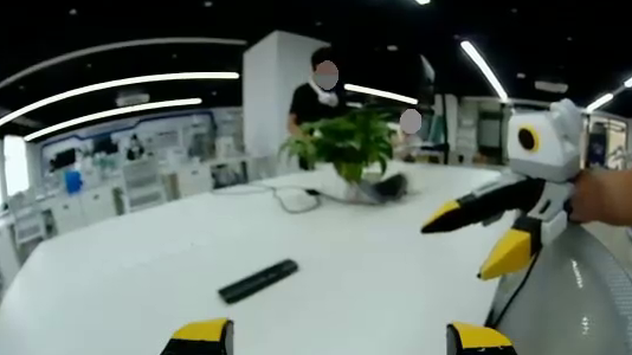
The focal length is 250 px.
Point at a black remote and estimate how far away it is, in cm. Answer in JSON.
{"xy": [233, 292], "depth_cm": 34.0}
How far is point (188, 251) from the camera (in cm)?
49.1
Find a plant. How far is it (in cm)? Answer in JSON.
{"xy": [352, 141], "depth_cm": 74.1}
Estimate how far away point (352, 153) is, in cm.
77.4
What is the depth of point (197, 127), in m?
3.606
